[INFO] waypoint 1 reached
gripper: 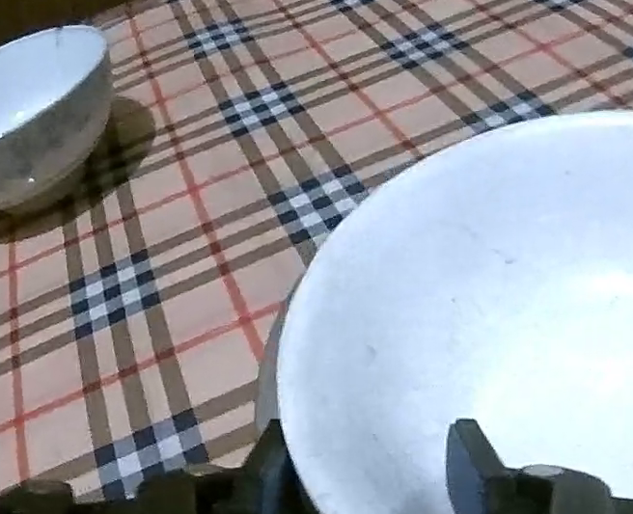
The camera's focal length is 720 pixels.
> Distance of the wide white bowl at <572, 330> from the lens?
Roughly 0.188 metres.
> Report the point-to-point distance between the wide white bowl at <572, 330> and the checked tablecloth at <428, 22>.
Roughly 0.272 metres.
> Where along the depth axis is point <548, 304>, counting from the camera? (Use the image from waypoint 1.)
Roughly 0.191 metres.
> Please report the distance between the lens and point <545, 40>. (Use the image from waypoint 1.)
Roughly 0.365 metres.
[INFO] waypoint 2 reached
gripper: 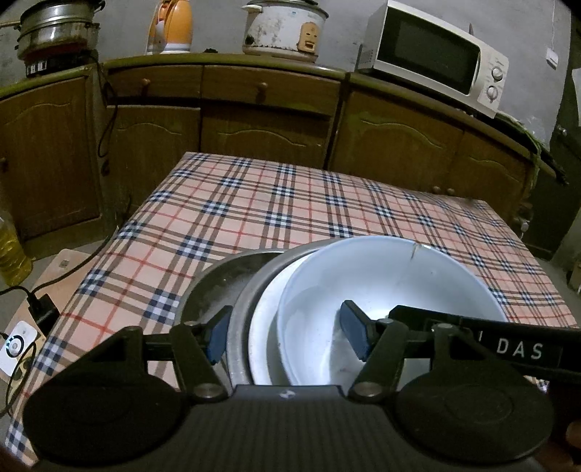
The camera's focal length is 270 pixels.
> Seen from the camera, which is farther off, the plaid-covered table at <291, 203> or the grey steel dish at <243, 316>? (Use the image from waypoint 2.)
The plaid-covered table.
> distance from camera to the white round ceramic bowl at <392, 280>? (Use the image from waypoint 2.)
Roughly 0.163 metres.
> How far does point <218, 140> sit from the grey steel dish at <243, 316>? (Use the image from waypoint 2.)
Roughly 0.709 metres.
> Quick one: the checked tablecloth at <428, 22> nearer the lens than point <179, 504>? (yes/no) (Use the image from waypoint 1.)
No.
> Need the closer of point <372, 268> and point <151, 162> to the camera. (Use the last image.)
Point <372, 268>.
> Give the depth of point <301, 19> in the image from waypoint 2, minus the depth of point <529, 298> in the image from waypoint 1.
0.407 metres.
